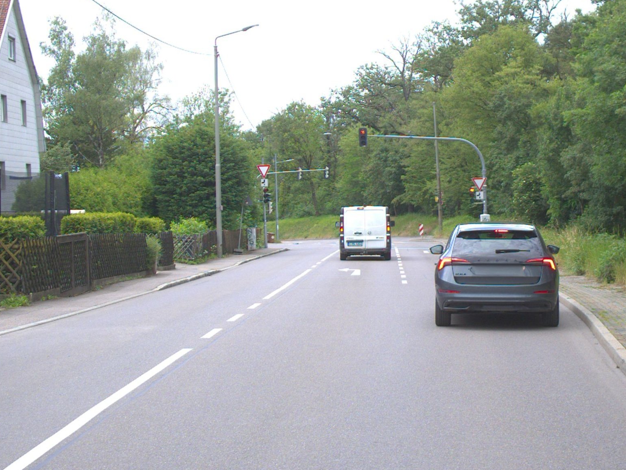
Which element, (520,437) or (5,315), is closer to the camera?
(520,437)

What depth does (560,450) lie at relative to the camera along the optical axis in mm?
9656

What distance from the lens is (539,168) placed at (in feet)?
258

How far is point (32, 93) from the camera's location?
66.4 m

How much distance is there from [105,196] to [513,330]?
34.7 meters

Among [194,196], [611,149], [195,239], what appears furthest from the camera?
[194,196]

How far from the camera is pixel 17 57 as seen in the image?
6372 cm

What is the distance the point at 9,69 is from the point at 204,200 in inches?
427

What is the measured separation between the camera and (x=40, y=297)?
1046 inches

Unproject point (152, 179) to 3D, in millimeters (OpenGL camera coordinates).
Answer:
(-7228, 2485, -62670)

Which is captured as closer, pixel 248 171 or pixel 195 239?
pixel 195 239

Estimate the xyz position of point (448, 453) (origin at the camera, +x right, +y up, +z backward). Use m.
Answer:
(0.93, -1.49, -9.54)

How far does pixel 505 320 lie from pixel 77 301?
12.9 meters

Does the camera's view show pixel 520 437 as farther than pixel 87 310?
No

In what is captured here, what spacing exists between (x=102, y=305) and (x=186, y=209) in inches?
1257

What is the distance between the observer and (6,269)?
85.5ft

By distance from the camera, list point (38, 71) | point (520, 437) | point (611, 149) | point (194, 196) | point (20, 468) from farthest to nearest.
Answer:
point (38, 71) → point (194, 196) → point (611, 149) → point (520, 437) → point (20, 468)

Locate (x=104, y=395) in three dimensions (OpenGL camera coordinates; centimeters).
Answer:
(-190, -145, -1264)

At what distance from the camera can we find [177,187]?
6042 cm

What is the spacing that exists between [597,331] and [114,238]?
57.6 feet

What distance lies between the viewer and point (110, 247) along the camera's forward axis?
109ft

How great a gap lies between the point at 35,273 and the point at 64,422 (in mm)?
15639

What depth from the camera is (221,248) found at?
173ft
